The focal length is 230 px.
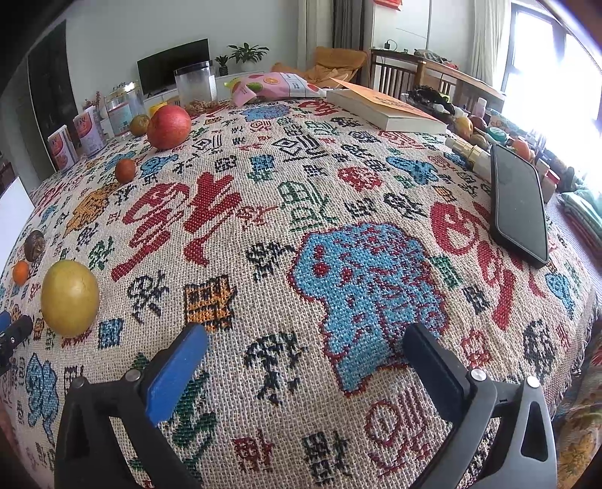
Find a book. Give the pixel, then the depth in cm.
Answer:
[384, 107], 28.7 cm

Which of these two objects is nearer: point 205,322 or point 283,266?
point 205,322

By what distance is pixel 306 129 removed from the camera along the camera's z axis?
10.79 inches

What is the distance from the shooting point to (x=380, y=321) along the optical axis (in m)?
0.115

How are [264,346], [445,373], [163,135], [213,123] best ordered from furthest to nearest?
[213,123] > [163,135] > [264,346] > [445,373]

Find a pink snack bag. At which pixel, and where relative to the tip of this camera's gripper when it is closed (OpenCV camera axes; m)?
(278,85), offset (-0.053, -0.383, 0.239)

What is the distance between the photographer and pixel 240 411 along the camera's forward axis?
86 mm

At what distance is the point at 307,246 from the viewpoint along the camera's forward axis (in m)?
0.147

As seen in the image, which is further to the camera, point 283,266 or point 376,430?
point 283,266

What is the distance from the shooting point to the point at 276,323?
115 millimetres

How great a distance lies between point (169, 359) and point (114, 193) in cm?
23.5

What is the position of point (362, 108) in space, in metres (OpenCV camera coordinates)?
(0.094, -0.245, 0.311)

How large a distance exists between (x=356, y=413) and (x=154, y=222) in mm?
198

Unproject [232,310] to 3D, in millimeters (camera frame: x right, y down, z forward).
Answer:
(-39, 28, 119)

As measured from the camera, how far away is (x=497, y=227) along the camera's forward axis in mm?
148

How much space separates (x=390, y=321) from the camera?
0.114 metres

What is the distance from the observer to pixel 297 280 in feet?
0.430

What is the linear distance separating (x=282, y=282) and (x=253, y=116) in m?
0.334

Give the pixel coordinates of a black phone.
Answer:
(518, 209)

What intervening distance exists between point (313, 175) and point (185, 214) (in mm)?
117
